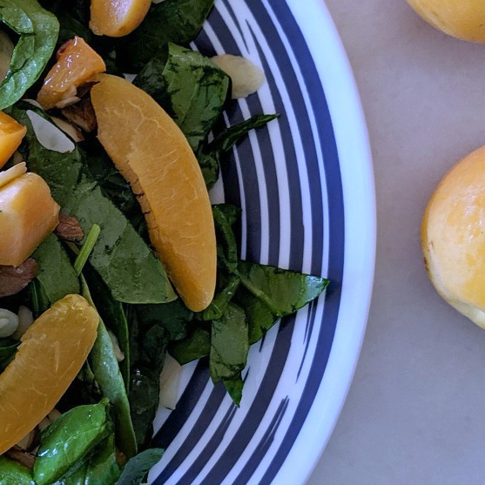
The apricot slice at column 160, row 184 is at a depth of 17 cm.
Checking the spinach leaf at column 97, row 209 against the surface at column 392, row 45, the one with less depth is the spinach leaf at column 97, row 209.
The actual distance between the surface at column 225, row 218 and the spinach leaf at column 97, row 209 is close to 3 cm.
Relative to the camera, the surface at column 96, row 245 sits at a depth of 17 cm.
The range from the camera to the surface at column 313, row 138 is 18 cm.
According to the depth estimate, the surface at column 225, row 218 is 18 cm from the camera.
